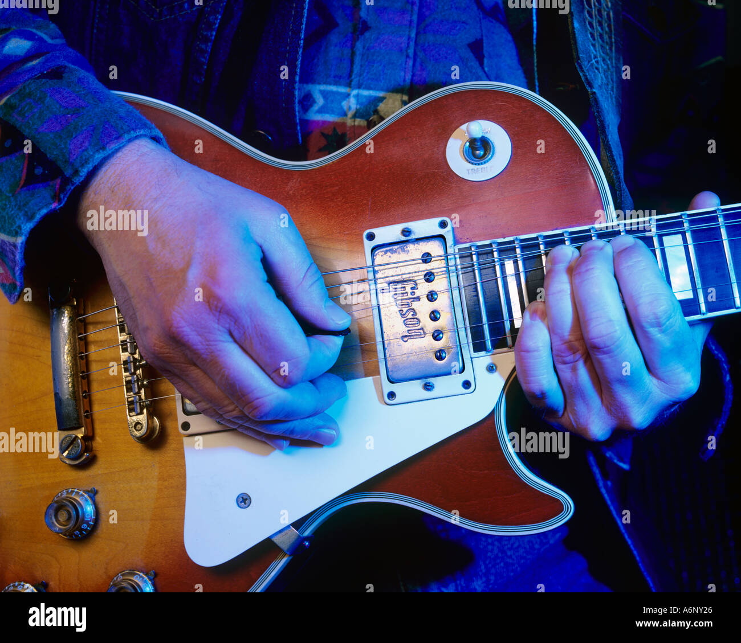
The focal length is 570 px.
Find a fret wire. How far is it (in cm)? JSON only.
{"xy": [481, 297], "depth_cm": 27.4}
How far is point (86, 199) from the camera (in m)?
0.278
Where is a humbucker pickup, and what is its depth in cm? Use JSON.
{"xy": [416, 312], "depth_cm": 27.9}
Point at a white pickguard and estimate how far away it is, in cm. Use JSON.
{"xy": [314, 466], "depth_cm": 28.6}
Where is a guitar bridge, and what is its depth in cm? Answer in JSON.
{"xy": [135, 386], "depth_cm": 29.9}
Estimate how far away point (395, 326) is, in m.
0.282
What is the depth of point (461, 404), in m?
0.279
